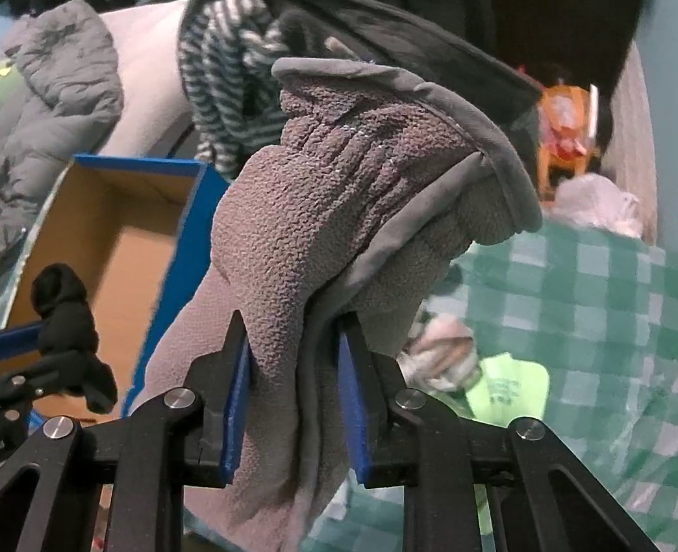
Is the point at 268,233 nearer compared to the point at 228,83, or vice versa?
the point at 268,233

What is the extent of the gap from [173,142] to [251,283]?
59.7 centimetres

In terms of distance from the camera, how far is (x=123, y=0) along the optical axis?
1.50 meters

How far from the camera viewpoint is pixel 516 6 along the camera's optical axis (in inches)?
30.30

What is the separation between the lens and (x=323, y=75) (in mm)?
104

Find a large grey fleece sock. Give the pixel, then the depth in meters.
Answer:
(341, 223), 0.108 meters

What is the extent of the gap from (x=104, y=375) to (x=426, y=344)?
23.9cm

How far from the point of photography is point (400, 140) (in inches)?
4.09

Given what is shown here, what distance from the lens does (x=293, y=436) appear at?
0.12m

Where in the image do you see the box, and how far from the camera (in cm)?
(101, 249), 47.0 cm

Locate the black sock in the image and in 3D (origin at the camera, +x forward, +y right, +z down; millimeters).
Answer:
(67, 315), at (192, -154, 28)

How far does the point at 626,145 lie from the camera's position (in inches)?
30.21

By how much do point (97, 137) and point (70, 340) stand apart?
0.95 m

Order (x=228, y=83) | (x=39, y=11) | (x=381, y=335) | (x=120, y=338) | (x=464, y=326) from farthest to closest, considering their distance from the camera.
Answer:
1. (x=39, y=11)
2. (x=228, y=83)
3. (x=120, y=338)
4. (x=464, y=326)
5. (x=381, y=335)

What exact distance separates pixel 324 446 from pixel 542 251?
310 millimetres

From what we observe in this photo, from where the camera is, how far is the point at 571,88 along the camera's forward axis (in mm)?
731

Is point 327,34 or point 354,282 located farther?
point 327,34

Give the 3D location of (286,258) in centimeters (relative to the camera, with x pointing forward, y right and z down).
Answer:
(10.9, -1.4, -0.5)

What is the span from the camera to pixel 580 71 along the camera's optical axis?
34.11 inches

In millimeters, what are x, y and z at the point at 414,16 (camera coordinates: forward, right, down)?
(379, 94, -287)
